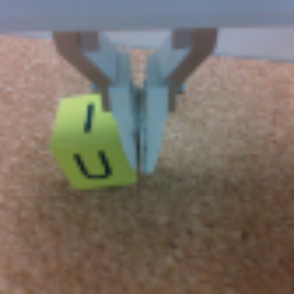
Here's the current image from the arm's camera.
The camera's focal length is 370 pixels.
i wonder if the yellow block is wider than 1.2 centimetres
(yes/no) yes
the depth at the yellow block? Reply in plain English. It's 16.3 centimetres away.
What's the biggest dimension of the yellow block? Reply in plain English. 4.5 centimetres, roughly.
